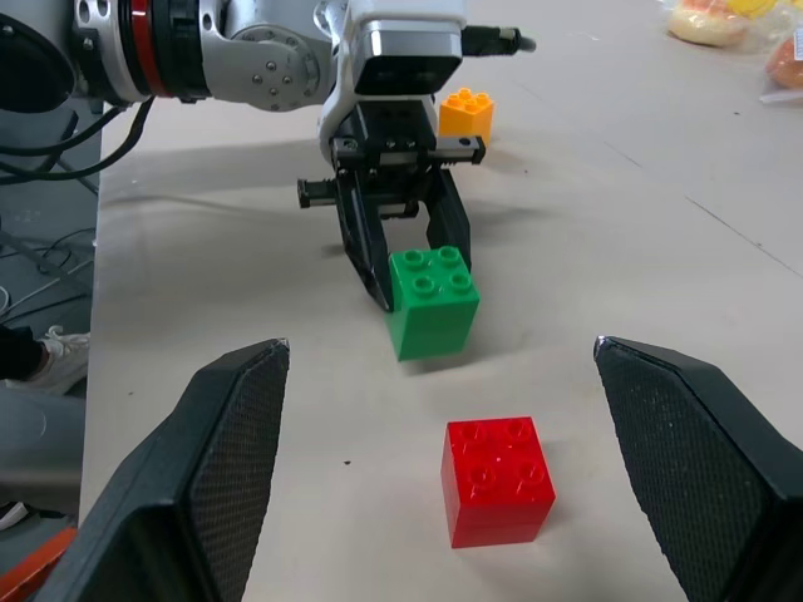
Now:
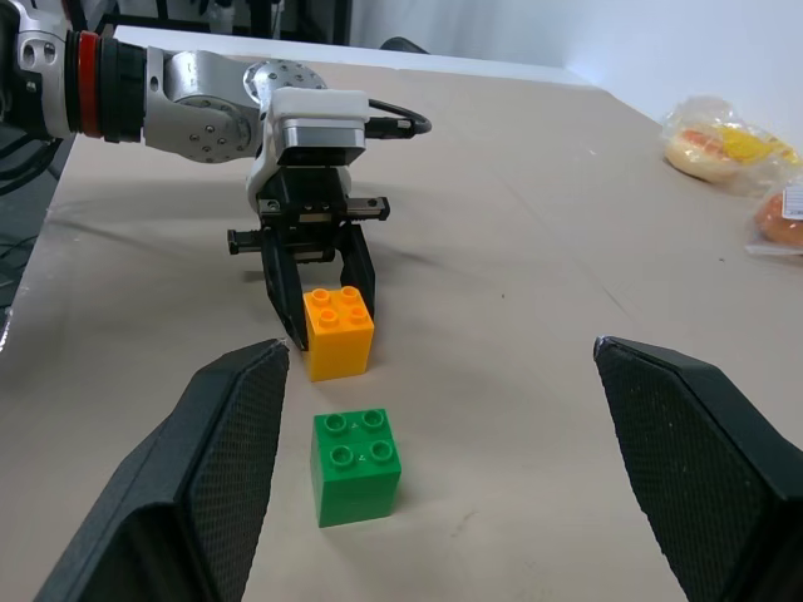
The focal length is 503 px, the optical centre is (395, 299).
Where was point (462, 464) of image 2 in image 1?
[516, 293]
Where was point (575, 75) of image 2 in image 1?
out of view
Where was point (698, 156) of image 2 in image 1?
[702, 20]
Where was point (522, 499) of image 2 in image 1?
[574, 312]
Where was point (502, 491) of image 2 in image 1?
[555, 308]
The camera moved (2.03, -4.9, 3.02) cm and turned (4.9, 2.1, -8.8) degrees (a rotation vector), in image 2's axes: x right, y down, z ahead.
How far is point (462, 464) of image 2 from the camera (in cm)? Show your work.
In image 1: (516, 293)
Lens distortion: small
With the camera's turn undone = (516, 293) rotated by (-4.9, -2.1, 8.8) degrees = (493, 353)
Parallax in y = 353 - 464 = -111 px
Pixels from centre = 353 - 299 = 54 px
Depth = (focal length · move down - pixels from centre · move ahead) / parallax = (503 · (-4.9) - 54 · 3.02) / (-111) = (-2464.7 - 163.08) / (-111) = -2627.78 / (-111) = 23.7 cm
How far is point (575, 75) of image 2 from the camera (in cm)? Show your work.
In image 1: out of view, so can't triangulate
Estimated depth ≈ 91.0 cm
